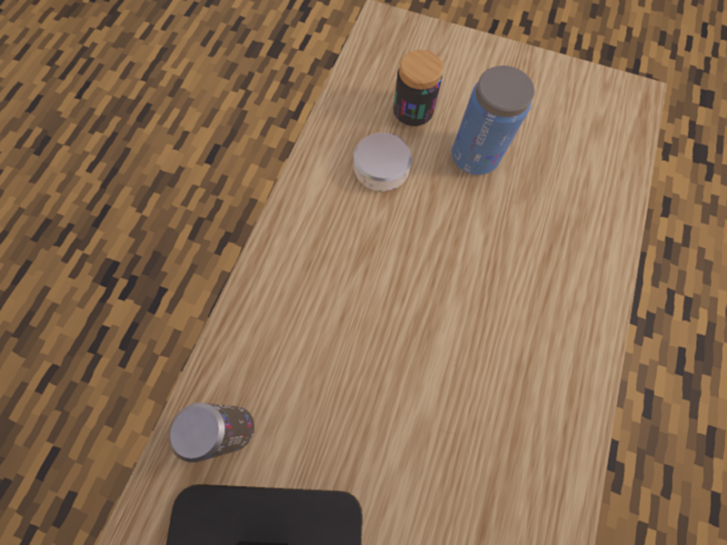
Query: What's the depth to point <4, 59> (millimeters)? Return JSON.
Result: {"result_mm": 1693}
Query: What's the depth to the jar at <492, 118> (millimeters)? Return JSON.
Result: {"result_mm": 526}
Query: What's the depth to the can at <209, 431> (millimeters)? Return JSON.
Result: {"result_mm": 395}
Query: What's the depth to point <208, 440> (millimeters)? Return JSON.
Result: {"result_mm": 392}
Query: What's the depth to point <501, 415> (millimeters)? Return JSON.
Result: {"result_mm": 531}
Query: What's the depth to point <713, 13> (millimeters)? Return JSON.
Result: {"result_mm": 1841}
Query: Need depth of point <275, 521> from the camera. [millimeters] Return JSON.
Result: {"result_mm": 480}
